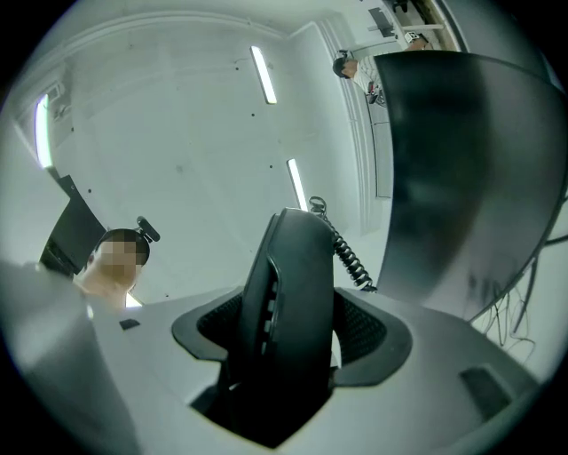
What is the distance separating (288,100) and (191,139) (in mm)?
2190

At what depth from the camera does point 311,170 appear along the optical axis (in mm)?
3211

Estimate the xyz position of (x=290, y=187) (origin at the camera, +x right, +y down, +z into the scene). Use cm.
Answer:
(9.8, -87.5, 309.3)

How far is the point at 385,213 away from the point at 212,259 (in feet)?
13.46

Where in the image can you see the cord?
(349,251)

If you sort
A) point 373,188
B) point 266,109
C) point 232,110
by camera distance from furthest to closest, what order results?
point 373,188, point 266,109, point 232,110

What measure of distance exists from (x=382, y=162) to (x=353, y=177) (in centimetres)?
80.0

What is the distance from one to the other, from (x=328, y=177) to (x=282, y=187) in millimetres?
1377

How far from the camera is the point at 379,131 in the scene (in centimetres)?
221.9

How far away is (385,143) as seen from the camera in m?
2.28

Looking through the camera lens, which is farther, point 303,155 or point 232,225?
point 303,155

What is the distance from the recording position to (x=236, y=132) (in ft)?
6.55

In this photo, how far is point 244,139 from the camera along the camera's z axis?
6.968ft

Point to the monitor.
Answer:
[462, 159]

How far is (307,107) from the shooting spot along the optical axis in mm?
2590

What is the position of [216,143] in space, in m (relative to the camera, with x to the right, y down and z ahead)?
(-1.139, -1.321, 1.833)

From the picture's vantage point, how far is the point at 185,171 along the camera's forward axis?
1.64m

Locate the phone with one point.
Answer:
(289, 293)

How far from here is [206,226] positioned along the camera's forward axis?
2.06 m
